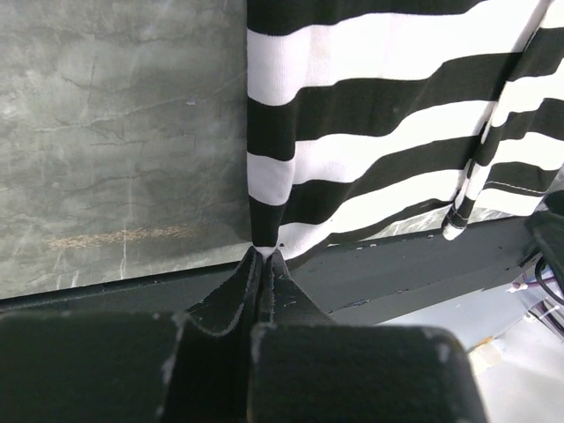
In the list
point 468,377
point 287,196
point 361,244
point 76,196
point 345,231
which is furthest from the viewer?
point 361,244

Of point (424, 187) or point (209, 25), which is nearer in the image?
point (209, 25)

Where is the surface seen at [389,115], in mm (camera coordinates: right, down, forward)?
(40, -36, 125)

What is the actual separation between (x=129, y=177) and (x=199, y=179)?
0.076 ft

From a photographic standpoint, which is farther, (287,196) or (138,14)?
(287,196)

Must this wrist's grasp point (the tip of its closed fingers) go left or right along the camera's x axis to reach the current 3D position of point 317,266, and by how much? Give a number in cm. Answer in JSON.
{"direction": "right", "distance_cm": 2.7}

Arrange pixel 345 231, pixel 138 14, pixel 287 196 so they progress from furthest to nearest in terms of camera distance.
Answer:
pixel 345 231
pixel 287 196
pixel 138 14

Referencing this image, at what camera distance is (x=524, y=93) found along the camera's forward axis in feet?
0.472

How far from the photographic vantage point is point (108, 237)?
12.5cm

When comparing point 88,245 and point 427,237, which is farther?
point 427,237

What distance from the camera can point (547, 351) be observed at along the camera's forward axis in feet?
2.408

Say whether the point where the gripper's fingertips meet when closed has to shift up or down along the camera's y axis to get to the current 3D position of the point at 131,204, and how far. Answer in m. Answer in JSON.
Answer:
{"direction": "up", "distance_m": 0.021}

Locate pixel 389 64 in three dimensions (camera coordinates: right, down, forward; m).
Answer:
(0.036, -0.049, 0.112)

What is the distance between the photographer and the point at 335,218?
6.24 inches

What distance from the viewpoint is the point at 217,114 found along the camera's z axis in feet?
0.353

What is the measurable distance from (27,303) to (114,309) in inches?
1.28

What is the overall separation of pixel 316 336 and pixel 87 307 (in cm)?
14.3

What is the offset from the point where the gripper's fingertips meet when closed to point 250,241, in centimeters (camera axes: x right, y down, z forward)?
(-0.8, -0.5, 1.2)

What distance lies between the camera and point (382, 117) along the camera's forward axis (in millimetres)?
125

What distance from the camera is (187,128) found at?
107 millimetres

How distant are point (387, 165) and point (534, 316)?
2.621 ft

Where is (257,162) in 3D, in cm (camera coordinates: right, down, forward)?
(-0.8, -1.8, 12.0)

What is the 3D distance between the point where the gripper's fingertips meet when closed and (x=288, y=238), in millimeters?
12

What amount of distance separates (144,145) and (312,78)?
5.5 cm

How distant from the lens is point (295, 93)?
10.4 cm

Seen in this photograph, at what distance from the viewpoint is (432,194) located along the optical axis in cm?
17.9

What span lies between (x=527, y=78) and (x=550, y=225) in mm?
113
